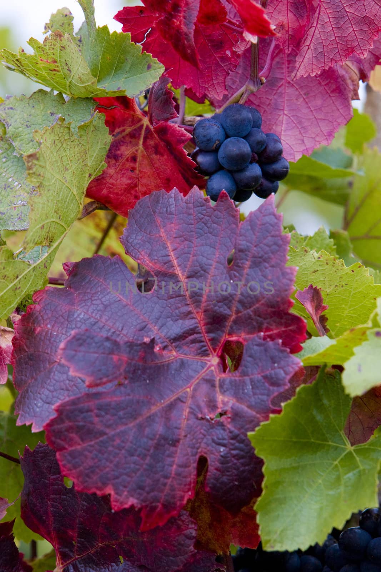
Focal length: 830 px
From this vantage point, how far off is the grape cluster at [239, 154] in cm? 34.8 cm
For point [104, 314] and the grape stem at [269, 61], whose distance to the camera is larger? the grape stem at [269, 61]
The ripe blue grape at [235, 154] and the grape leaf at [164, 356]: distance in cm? 9.4 cm
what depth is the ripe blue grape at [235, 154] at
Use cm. 34.7 cm
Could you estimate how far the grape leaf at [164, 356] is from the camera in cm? 30.9 cm
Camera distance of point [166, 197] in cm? 32.6 cm
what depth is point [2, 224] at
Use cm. 34.6 cm
